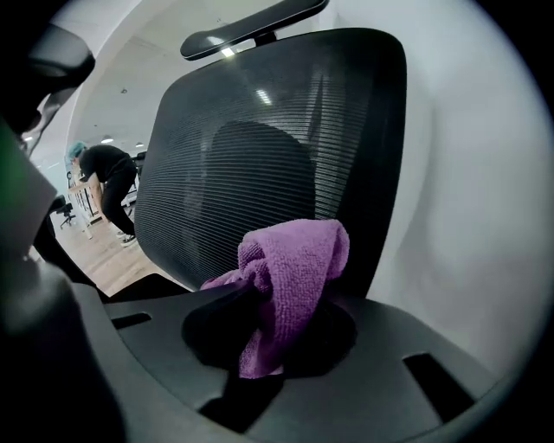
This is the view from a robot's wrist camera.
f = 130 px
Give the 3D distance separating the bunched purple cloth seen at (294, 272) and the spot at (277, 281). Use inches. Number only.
0.4
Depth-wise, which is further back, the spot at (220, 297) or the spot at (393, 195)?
spot at (393, 195)
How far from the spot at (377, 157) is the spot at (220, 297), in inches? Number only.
6.0
